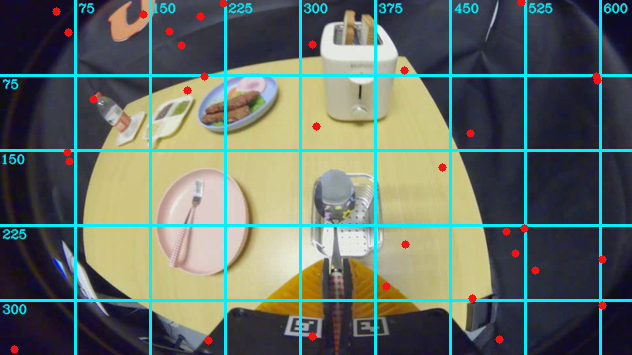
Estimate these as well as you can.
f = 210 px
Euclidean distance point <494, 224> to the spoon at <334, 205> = 91.0 cm.
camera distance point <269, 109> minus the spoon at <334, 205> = 28.1 cm.
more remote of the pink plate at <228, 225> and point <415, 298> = The pink plate at <228, 225>.
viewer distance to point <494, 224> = 64.3 cm.
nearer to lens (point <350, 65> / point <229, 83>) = Point <350, 65>.
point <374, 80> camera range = 28.8 cm.
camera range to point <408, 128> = 37.9 cm.
